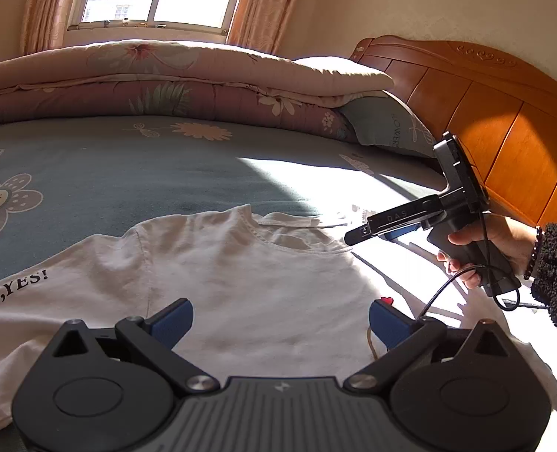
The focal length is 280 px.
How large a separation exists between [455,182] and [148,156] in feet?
1.477

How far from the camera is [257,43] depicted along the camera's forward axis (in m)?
1.904

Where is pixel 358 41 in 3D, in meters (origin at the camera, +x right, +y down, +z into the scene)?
(0.539, -1.263, 1.512)

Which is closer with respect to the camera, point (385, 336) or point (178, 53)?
point (385, 336)

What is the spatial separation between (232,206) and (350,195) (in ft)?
0.754

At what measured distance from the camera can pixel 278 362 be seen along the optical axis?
182 mm

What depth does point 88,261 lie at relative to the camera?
0.648ft

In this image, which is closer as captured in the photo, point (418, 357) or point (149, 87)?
point (418, 357)

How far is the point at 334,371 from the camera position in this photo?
18.5 centimetres

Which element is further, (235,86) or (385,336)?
(235,86)

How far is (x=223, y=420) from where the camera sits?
0.045 meters

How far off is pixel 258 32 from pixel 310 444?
2.449 metres

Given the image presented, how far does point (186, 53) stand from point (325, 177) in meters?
0.510

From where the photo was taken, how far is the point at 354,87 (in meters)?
0.863

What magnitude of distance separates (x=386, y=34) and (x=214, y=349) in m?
1.856

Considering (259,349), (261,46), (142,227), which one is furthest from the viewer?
(261,46)

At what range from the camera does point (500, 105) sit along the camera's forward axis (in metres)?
0.715

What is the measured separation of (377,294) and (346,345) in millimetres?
86

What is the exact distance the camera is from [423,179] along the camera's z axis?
777 mm

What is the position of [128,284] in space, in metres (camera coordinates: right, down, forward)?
(-0.121, 0.046, 0.194)

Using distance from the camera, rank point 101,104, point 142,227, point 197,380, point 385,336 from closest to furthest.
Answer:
point 197,380 < point 385,336 < point 142,227 < point 101,104

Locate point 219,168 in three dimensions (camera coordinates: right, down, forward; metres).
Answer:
(-0.097, -0.095, 0.444)

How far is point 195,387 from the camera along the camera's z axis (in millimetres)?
56
